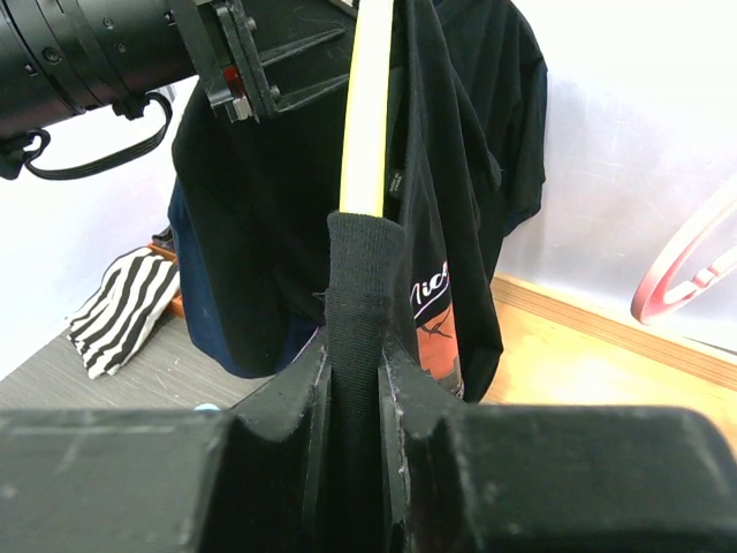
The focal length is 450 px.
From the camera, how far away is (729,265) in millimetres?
253

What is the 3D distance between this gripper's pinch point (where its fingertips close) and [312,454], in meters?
0.073

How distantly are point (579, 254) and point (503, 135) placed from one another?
317 mm

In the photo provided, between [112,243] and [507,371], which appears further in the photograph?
[112,243]

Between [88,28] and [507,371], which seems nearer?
[88,28]

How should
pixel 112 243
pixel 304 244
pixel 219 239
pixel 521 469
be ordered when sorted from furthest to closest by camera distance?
pixel 112 243
pixel 304 244
pixel 219 239
pixel 521 469

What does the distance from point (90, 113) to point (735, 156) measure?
961mm

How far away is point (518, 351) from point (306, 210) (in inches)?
17.10

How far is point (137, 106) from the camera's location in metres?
0.212

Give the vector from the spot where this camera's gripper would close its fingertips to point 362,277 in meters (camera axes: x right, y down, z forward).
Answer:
(0.002, -0.019, -0.039)

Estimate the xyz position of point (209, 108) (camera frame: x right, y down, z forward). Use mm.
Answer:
(-105, -118, 307)

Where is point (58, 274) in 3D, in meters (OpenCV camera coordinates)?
(-0.550, -0.013, 0.810)

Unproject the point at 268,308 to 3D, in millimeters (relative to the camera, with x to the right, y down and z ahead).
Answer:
(-84, 24, 408)

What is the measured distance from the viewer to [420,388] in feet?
0.299

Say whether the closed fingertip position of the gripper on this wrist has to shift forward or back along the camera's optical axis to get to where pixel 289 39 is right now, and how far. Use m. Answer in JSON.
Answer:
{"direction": "forward", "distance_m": 0.060}

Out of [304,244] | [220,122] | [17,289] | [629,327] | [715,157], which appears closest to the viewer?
[220,122]

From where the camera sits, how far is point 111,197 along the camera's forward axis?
0.862 metres

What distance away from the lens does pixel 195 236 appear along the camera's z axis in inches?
14.72

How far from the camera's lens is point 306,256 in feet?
1.286

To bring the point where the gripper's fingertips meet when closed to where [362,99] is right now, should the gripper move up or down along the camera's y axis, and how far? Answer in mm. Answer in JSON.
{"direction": "up", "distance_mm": 69}

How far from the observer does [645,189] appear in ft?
1.930

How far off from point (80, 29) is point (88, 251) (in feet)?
2.582

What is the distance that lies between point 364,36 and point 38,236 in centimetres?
83.7

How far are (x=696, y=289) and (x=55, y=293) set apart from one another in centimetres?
93.4

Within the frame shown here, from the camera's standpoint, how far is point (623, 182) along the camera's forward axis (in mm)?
596

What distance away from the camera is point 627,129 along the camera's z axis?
0.554 metres
